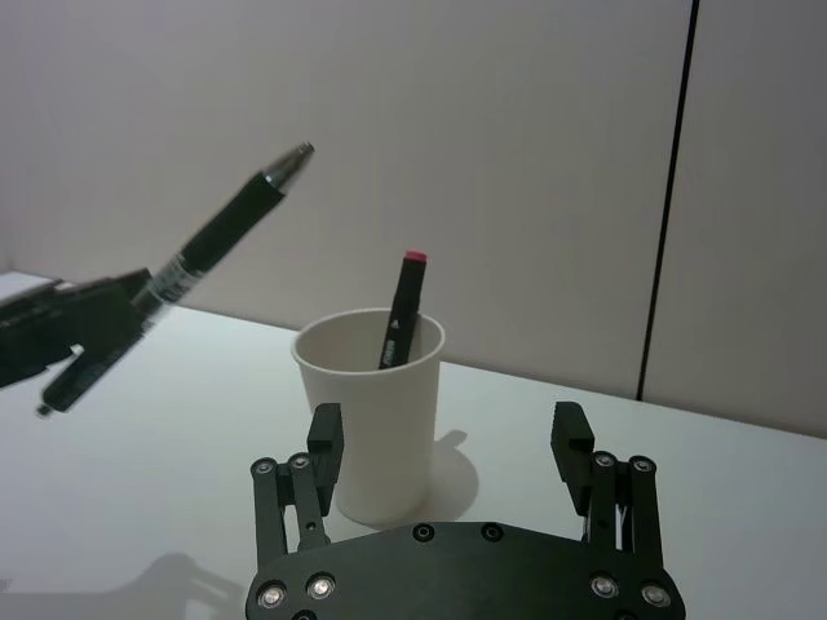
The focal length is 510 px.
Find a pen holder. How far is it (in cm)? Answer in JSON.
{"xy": [389, 406], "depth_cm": 26.5}
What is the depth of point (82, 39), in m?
0.58
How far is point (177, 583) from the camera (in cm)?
27.2
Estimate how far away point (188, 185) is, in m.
0.59
